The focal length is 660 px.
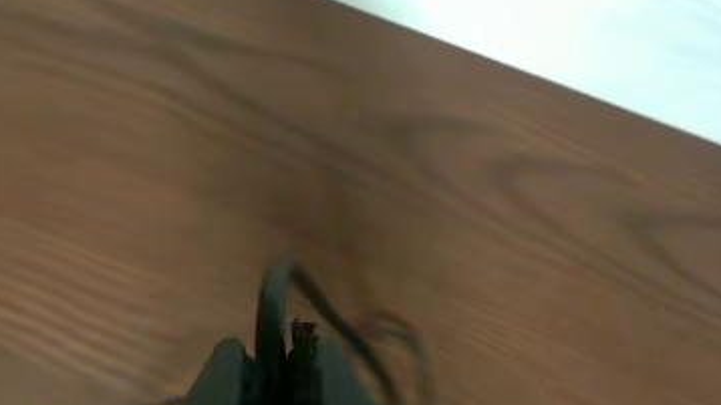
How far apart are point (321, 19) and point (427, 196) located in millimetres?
174

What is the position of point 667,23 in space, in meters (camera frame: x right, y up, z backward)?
(0.217, 0.129, -0.483)

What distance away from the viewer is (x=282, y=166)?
484mm

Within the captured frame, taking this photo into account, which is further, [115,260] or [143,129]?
[143,129]

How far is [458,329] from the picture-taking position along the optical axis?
0.471 m

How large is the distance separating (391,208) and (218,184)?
0.128 m

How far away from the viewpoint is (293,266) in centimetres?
45.6

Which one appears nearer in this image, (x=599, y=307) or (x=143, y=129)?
(x=143, y=129)

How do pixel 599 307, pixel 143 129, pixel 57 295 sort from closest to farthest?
pixel 57 295
pixel 143 129
pixel 599 307

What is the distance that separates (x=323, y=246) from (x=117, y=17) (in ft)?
0.808

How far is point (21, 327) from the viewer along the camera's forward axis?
40.0 centimetres

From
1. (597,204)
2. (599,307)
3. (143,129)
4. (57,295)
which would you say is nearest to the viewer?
(57,295)

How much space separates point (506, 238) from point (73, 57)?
356mm

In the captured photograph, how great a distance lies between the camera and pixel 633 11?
48.1 centimetres

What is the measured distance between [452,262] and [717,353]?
202 millimetres

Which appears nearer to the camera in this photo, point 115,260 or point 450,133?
point 115,260

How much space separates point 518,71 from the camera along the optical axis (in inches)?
22.31

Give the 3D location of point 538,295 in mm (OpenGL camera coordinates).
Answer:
(126, -65, -495)

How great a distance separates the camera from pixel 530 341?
0.481 metres

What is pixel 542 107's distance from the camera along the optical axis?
557mm

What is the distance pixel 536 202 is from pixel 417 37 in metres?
0.167

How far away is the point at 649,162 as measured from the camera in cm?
56.2

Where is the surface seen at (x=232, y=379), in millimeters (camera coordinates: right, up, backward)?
(-16, -21, -80)
